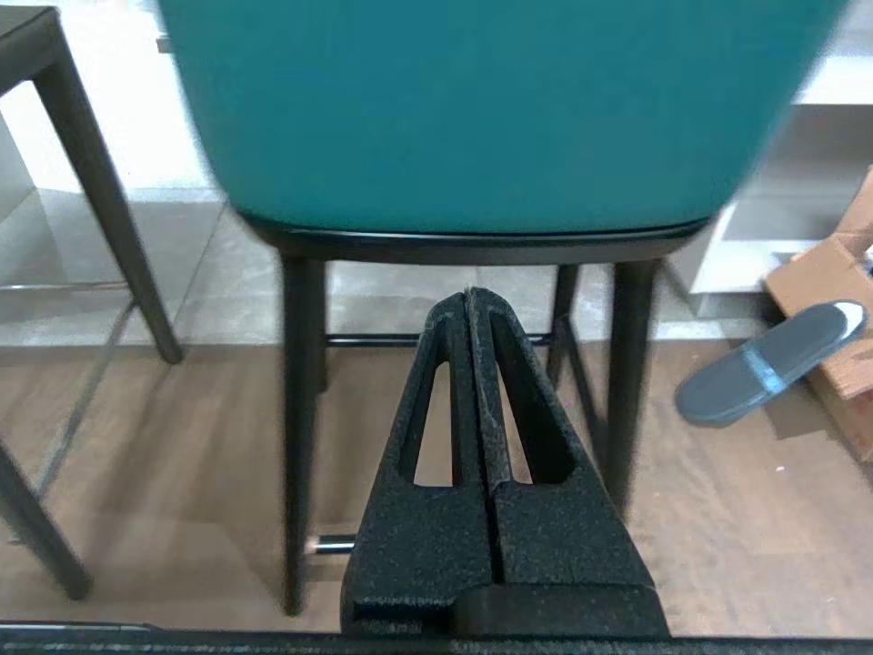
Operator: What width must the gripper clear to close on the grey slipper?
Robot: 100 millimetres.
Operator: So how far away from us is the grey slipper in this picture?
Robot: 935 millimetres.
Operator: Camera-to-cardboard box range?
Robot: 992 millimetres.
Operator: Depth reading at the teal stool?
Robot: 303 millimetres.
